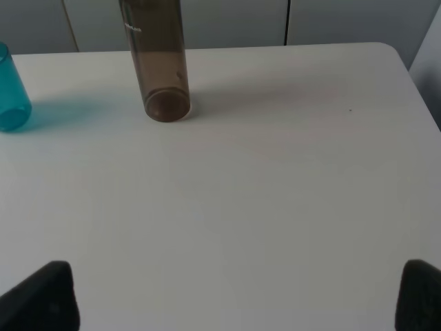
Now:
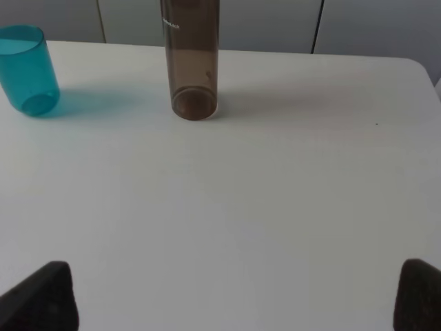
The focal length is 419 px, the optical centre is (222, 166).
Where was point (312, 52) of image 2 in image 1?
[285, 43]
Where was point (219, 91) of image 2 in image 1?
[191, 90]
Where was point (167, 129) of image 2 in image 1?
[142, 134]
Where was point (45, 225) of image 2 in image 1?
[23, 241]
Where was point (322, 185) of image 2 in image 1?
[300, 176]
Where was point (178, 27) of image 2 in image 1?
[140, 30]
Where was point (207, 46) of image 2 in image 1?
[173, 47]
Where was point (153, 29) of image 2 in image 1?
[124, 35]
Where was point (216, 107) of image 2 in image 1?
[189, 107]
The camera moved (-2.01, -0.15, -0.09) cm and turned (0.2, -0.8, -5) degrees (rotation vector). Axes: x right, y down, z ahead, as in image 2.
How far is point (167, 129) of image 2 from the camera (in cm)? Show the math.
Match in image 1: (142, 134)
Lens distortion: small
Corrected for the turn = (142, 134) rotated by (-0.2, 0.8, 5) degrees = (151, 129)
Disparity in x = 151 - 167 = -16 px
Pixels from centre = 151 - 222 = -71 px
Depth = (focal length * move right - pixels from centre * move ahead) / disparity = (419 * (-2.01) - (-71) * (-0.09)) / (-16) = (-842.19 - 6.39) / (-16) = -848.58 / (-16) = 53.0 cm
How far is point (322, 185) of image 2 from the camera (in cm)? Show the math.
Match in image 1: (300, 176)
Lens distortion: small
Corrected for the turn = (300, 176) rotated by (-0.2, 0.8, 5) degrees = (305, 185)
Disparity in x = 305 - 322 = -17 px
Pixels from centre = 305 - 222 = 83 px
Depth = (focal length * move right - pixels from centre * move ahead) / disparity = (419 * (-2.01) - 83 * (-0.09)) / (-17) = (-842.19 - (-7.47)) / (-17) = -834.72 / (-17) = 49.1 cm
